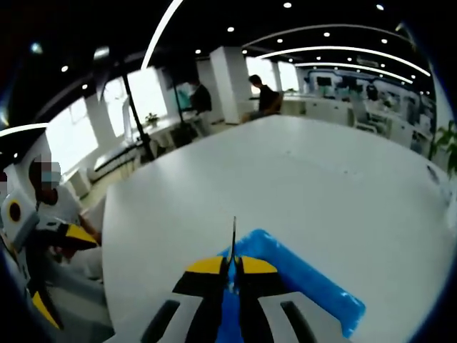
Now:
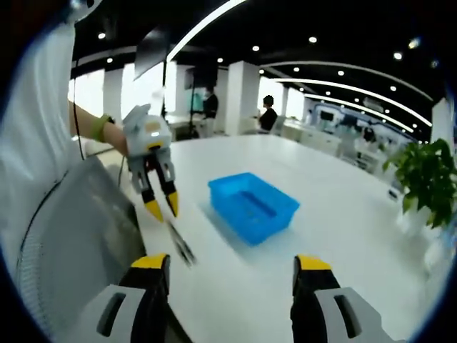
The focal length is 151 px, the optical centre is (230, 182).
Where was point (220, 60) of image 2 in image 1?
[198, 51]
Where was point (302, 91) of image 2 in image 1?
[291, 61]
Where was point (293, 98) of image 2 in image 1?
[285, 70]
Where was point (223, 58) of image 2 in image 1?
[201, 49]
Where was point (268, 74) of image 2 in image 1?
[252, 53]
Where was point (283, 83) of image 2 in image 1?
[270, 59]
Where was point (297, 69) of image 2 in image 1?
[280, 40]
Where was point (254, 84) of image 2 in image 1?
[241, 66]
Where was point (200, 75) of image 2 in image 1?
[177, 71]
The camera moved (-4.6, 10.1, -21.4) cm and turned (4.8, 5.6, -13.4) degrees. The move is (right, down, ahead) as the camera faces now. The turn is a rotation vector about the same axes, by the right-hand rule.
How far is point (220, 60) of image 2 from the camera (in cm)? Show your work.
Match in image 1: (198, 51)
Lens distortion: too large to triangulate
Depth by eye ≈ 322.7 cm
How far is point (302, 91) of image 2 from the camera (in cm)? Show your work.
Match in image 1: (291, 61)
Lens distortion: too large to triangulate
Depth by eye ≈ 459.5 cm
